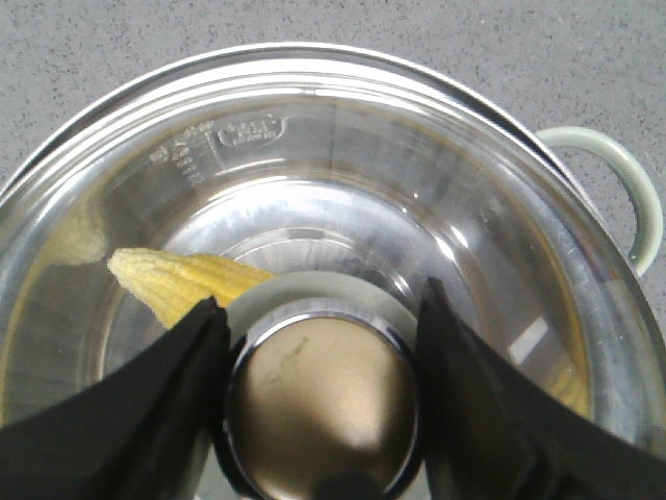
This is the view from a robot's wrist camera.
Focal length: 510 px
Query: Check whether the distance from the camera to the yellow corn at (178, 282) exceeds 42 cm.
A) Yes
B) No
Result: B) No
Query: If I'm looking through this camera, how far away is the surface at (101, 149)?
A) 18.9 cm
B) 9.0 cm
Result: A) 18.9 cm
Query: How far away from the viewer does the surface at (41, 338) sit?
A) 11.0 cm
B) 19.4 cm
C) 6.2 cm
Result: B) 19.4 cm
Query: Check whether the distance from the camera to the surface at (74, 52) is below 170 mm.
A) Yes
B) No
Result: B) No
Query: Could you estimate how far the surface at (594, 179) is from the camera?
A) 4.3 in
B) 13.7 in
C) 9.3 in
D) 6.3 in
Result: B) 13.7 in
